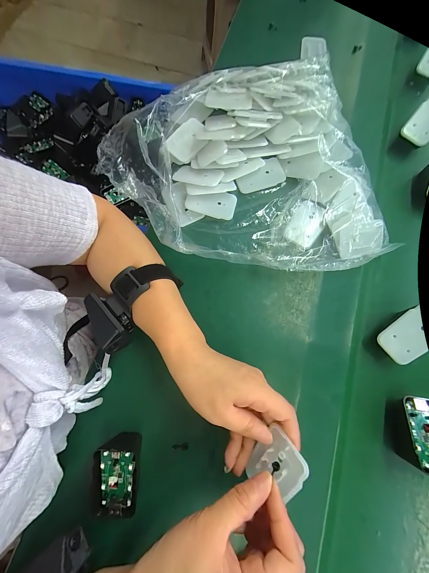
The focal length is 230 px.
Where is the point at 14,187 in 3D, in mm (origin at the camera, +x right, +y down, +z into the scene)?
(-155, -76, 175)

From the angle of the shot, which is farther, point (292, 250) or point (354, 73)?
point (354, 73)

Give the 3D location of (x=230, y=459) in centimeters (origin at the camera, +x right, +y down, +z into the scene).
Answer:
(1.5, 16.5, 21.5)

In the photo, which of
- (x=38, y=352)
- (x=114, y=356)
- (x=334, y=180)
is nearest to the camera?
(x=38, y=352)

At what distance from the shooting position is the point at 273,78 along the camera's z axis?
0.995 feet

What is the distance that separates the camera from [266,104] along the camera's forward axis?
1.026ft

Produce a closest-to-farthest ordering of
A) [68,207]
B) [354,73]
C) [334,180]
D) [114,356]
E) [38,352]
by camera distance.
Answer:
1. [38,352]
2. [68,207]
3. [114,356]
4. [334,180]
5. [354,73]

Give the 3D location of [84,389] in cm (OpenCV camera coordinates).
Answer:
(-12.5, 10.0, 21.7)

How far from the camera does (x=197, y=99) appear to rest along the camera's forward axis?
0.315 m

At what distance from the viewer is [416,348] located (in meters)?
0.251

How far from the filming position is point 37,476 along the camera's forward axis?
19.9 cm

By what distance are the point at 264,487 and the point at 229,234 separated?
266 millimetres

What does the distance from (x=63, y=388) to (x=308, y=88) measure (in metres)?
0.462

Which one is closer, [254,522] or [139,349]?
[254,522]

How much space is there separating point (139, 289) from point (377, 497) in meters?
0.335

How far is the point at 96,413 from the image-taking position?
0.264 meters

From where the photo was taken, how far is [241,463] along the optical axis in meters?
0.213

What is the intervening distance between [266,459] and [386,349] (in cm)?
18.2

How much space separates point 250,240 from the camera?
0.991 feet

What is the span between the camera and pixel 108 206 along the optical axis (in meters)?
0.264

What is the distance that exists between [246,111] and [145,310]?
0.975 ft

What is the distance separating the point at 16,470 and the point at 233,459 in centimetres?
17.4

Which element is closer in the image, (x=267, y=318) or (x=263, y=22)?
(x=267, y=318)
